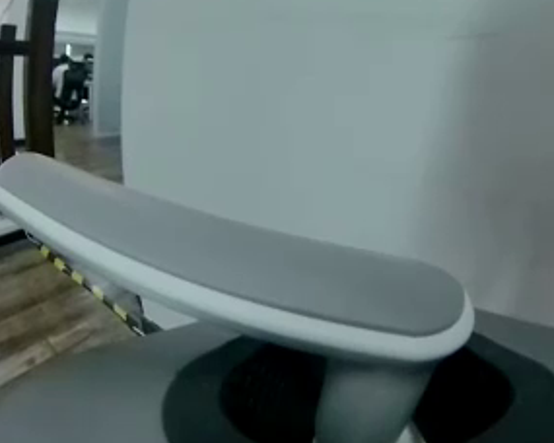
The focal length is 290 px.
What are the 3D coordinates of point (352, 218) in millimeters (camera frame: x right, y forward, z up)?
(115, 444, 2)

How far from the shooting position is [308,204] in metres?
0.481

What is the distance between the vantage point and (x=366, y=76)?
0.354m

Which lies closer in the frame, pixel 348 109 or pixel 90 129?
pixel 348 109

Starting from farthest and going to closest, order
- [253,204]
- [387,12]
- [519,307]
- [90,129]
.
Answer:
1. [90,129]
2. [253,204]
3. [519,307]
4. [387,12]

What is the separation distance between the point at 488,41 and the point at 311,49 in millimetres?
251

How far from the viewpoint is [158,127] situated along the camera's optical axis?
2.094 ft

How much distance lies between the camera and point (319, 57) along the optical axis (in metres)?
0.381

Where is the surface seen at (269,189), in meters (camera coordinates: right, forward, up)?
(-0.014, 0.515, 0.055)

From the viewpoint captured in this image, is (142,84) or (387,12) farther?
(142,84)

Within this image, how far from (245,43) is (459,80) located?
1.148 feet

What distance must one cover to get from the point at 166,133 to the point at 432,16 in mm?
565

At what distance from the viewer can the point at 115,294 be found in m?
1.195

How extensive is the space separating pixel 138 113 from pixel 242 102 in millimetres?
328

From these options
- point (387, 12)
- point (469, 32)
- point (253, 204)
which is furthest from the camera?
point (253, 204)

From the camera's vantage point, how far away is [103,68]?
3.447 meters

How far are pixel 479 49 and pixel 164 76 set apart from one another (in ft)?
1.959

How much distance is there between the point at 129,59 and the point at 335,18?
54.1cm

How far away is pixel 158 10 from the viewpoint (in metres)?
0.539

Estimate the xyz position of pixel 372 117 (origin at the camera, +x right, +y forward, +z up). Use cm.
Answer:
(12.8, 37.0, 14.2)

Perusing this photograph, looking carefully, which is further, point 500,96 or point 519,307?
point 519,307

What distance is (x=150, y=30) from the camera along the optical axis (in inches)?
22.40

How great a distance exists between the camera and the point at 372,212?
422 millimetres
